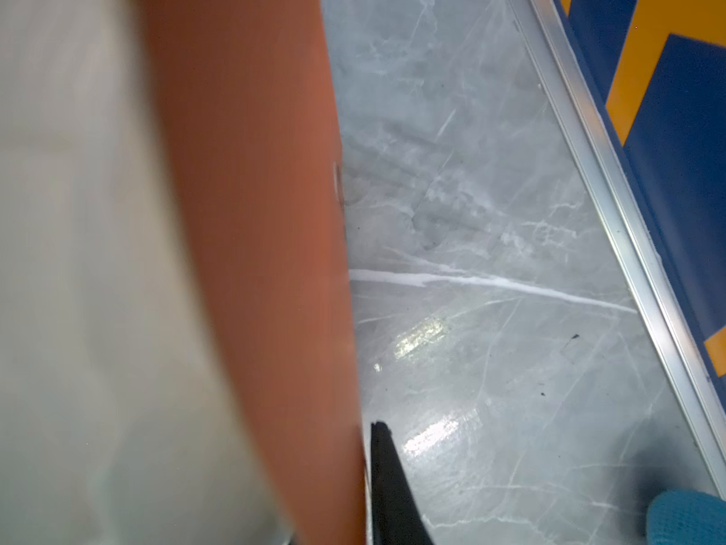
The spot at column 707, row 230 and the spot at column 453, row 392: which one is nearer to the camera? spot at column 453, row 392
What's the depth of the spot at column 655, row 478 in this frame, in meters? A rough figure will do. Digits only. 0.16
The spot at column 598, row 457 and the spot at column 435, row 90: which of them is farther from the lens? spot at column 598, row 457
If I'm looking through this camera, how far away is the spot at column 554, row 415, in meters? A rough figure will do. Digits only. 0.15
Depth reading at the spot at column 580, row 264, in meters? A rough figure will do. Digits only. 0.15
